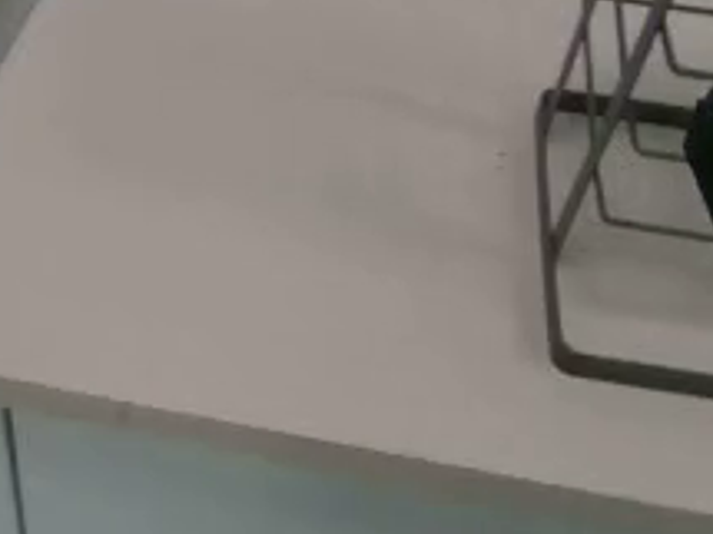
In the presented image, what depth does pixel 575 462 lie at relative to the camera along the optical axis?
14.45 inches

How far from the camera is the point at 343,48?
50.5cm

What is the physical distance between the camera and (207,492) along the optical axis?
40.8cm

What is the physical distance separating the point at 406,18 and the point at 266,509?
9.76 inches

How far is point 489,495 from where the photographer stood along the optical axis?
364 millimetres

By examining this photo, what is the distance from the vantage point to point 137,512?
42.3cm

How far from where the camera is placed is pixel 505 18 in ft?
1.77

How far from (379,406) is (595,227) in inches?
5.14

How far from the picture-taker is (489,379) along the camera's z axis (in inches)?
15.10

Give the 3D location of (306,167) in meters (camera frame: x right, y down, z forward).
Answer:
(-0.021, -0.041, 0.444)

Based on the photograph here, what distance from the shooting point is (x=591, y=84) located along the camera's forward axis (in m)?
0.50

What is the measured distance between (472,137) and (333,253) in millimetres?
96

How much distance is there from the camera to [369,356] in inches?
15.03

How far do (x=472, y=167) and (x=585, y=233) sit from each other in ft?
0.17

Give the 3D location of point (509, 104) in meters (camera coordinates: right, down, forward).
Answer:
(0.066, -0.072, 0.492)

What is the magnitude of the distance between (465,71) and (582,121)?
5.6 cm

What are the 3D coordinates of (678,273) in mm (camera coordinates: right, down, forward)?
(120, 2, 433)

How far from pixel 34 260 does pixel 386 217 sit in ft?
0.45
